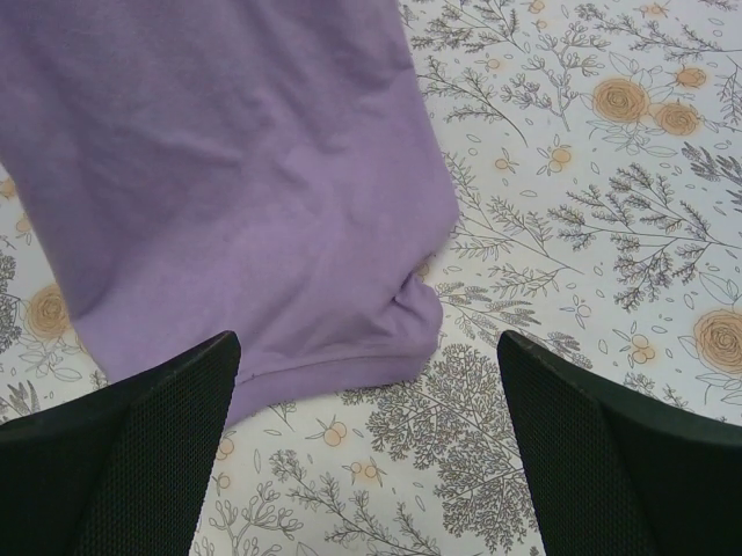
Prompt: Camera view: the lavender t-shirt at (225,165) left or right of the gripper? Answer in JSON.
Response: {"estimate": "left"}

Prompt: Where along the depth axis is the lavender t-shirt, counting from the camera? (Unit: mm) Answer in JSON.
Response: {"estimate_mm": 292}

